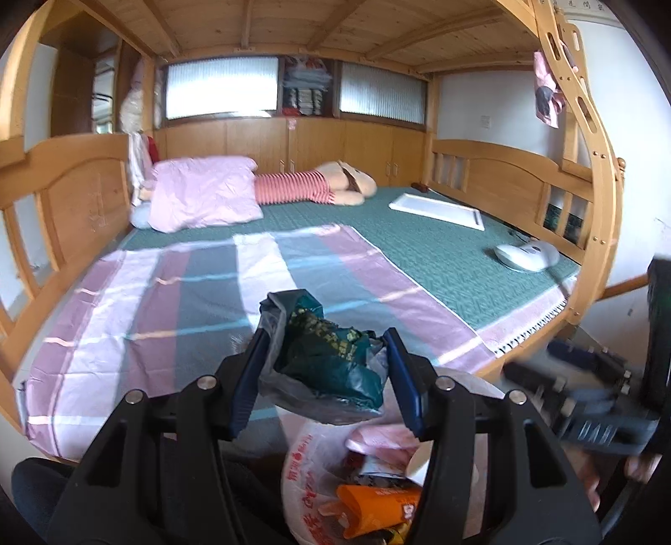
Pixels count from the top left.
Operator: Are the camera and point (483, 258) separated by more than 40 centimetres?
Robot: yes
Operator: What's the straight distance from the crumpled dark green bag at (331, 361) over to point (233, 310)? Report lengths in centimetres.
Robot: roughly 46.0 centimetres
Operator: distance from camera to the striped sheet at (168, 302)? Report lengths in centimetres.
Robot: It's roughly 50.9 centimetres from the lens.
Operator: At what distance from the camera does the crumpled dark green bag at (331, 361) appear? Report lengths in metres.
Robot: Roughly 0.092 metres from the viewpoint.
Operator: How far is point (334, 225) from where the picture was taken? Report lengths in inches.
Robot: Close to 36.6 inches.
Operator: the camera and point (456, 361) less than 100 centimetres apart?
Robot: yes
